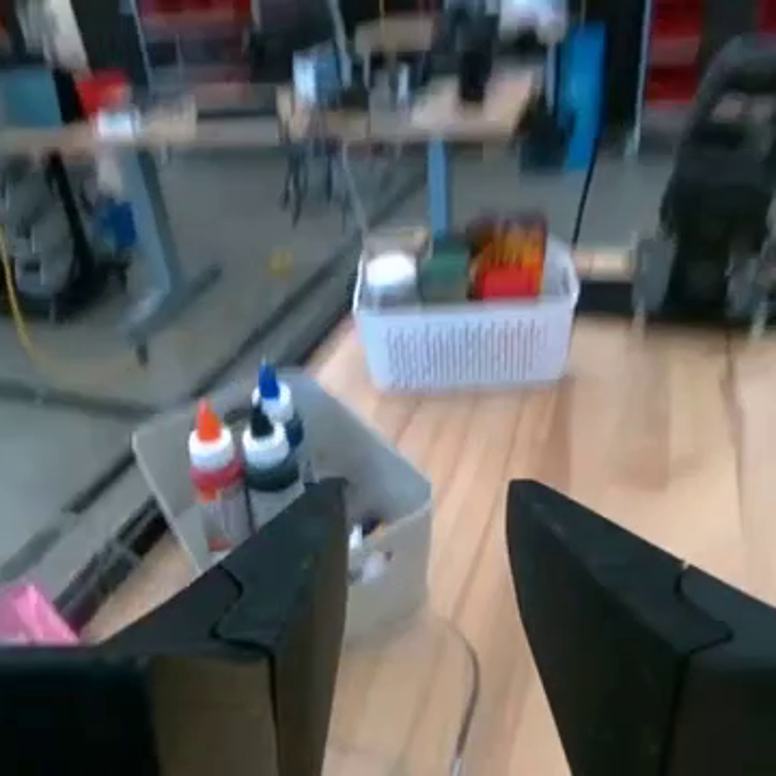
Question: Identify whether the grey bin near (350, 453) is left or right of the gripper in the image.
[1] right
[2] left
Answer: 2

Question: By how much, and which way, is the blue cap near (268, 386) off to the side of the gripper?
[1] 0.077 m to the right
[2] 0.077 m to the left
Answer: 2

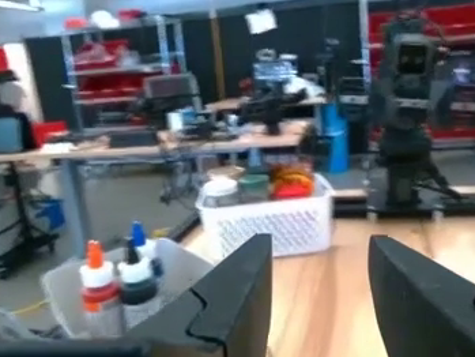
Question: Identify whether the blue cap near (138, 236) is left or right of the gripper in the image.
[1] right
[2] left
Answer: 2

